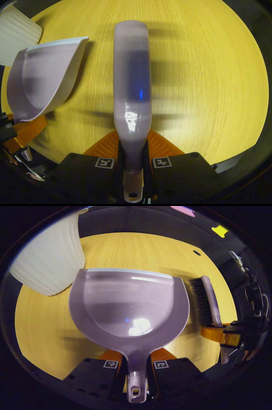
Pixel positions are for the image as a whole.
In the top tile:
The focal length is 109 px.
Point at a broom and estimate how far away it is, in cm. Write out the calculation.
Pixel: (131, 74)
Edges: (113, 112), (151, 111)
Span in the image = √((151 − 113)² + (112 − 111)²) = 38 px
True span ≈ 3.2 cm
Distance from the camera = focal length × true span ÷ span in the image = 109 × 3.2 ÷ 38 = 9.2 cm
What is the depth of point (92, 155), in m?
0.074
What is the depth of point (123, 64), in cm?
8.9
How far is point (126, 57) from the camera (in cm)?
8.9
